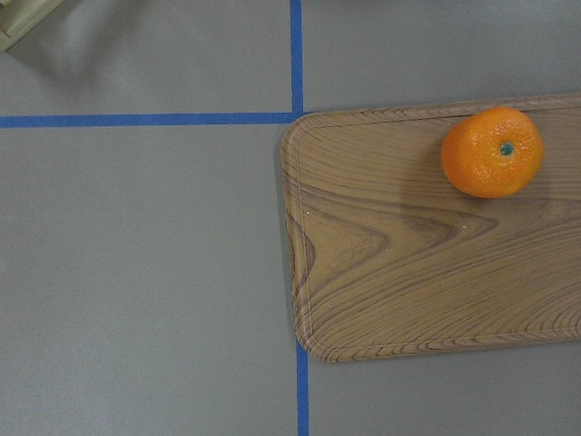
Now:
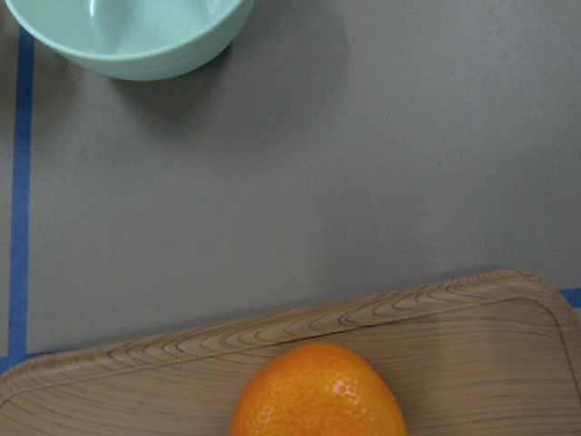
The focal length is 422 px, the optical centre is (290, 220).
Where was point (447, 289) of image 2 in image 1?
[555, 97]
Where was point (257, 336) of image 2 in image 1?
[448, 111]
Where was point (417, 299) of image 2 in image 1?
[538, 101]
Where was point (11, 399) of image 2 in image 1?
[308, 131]
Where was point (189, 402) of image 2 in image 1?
[408, 142]
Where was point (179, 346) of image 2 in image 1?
[403, 112]
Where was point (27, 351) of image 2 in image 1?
[303, 110]
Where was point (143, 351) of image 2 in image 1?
[383, 113]
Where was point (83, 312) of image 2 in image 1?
[337, 91]
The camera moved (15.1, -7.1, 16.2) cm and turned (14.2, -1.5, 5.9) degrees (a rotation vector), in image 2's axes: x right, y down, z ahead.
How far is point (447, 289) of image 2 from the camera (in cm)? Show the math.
In image 1: (555, 97)
Lens distortion: small
Corrected for the turn = (555, 97) rotated by (-14.2, 1.5, -5.9) degrees = (549, 178)
Shift in y = 178 - 289 = -111 px
Pixels from centre = 178 - 220 = -42 px
Depth = (focal length · move down - pixels from centre · move ahead) / shift = (422 · (-7.1) - (-42) · 16.2) / (-111) = (-2996.2 - (-680.4)) / (-111) = -2315.8 / (-111) = 20.9 cm
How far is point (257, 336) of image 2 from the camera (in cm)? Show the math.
In image 1: (448, 111)
Lens distortion: small
Corrected for the turn = (448, 111) rotated by (-14.2, 1.5, -5.9) degrees = (448, 202)
Shift in x = 448 - 257 = 191 px
Pixels from centre = 448 - 290 = 158 px
Depth = (focal length · move right - pixels from centre · move ahead) / shift = (422 · 15.1 - 158 · 16.2) / 191 = (6372.2 - 2559.6) / 191 = 3812.6 / 191 = 20.0 cm
